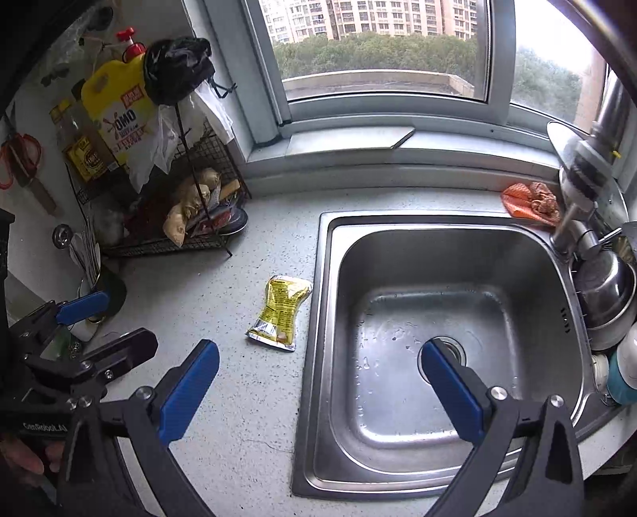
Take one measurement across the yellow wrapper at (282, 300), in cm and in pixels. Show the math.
Actual span ≈ 9.7 cm
Edges: (269, 345), (290, 276)
Span in pixels = √((290 − 269)² + (345 − 276)²) = 72 px
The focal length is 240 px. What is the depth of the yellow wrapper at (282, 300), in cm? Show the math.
Depth = focal length × actual span / span in pixels = 240 × 9.7 / 72 = 32.3 cm
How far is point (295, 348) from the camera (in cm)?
28.7
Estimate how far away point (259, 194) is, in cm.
46.5
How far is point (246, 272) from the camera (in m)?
0.37
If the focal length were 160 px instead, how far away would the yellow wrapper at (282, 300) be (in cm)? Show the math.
Depth = focal length × actual span / span in pixels = 160 × 9.7 / 72 = 21.6 cm
